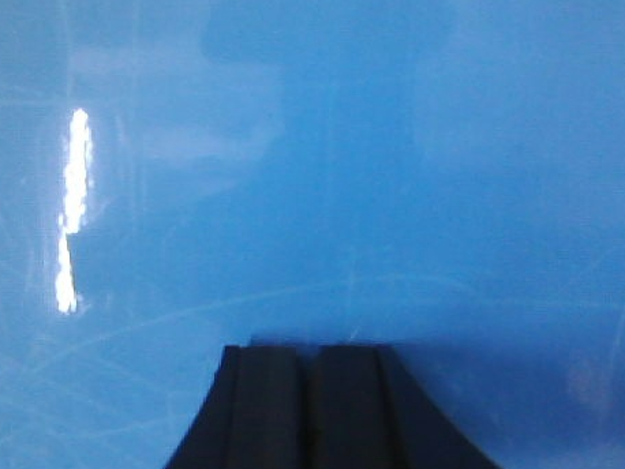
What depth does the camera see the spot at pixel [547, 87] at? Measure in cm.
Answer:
~10.8 cm
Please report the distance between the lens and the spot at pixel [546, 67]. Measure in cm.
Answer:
~10.8 cm
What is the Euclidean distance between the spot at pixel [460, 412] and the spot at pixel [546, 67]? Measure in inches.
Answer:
~2.3 in
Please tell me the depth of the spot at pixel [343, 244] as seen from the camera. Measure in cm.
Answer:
~11.2 cm
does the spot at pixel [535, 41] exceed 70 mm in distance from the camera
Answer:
yes
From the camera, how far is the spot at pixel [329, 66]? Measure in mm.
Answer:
~109 mm
